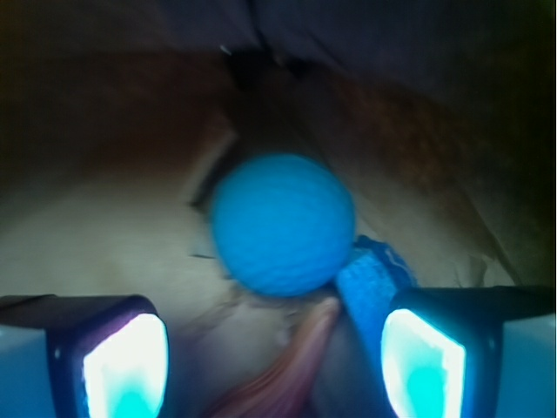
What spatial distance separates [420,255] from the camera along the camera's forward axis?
10.3 centimetres

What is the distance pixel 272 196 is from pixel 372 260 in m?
0.034

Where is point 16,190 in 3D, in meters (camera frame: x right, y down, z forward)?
(-0.094, -0.009, 0.101)

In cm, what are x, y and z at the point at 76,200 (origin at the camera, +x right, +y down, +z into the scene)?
(-7.0, -0.5, 10.3)

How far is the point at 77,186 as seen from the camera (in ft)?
0.342

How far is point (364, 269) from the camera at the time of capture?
80 mm

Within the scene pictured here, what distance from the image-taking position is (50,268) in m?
0.097

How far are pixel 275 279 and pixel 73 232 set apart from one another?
78mm

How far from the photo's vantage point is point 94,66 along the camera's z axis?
10.1cm

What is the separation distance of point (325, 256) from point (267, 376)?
0.043m

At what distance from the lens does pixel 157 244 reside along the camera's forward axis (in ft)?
0.332

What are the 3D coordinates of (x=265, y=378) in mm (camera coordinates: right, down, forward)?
(0, 50, 85)

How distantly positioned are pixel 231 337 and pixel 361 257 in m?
0.049

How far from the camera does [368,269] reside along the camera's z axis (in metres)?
0.080

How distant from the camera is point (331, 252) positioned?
7.3 centimetres

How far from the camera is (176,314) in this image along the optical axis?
9.5 cm

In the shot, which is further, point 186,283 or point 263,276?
point 186,283

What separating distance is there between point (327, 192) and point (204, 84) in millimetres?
76

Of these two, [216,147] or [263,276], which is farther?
[216,147]

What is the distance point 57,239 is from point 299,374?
0.095 metres

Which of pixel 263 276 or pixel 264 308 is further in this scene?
pixel 264 308
